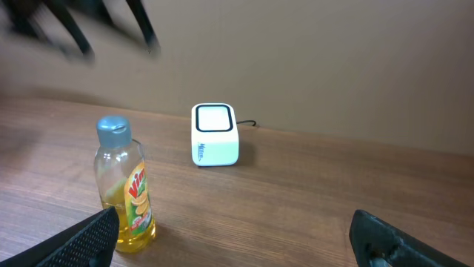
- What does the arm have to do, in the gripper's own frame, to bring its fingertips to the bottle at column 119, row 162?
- 0.118 m left, then 0.058 m down, then 0.136 m forward
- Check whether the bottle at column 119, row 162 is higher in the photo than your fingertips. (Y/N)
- Y
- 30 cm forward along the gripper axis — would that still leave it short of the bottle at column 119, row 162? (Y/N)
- N
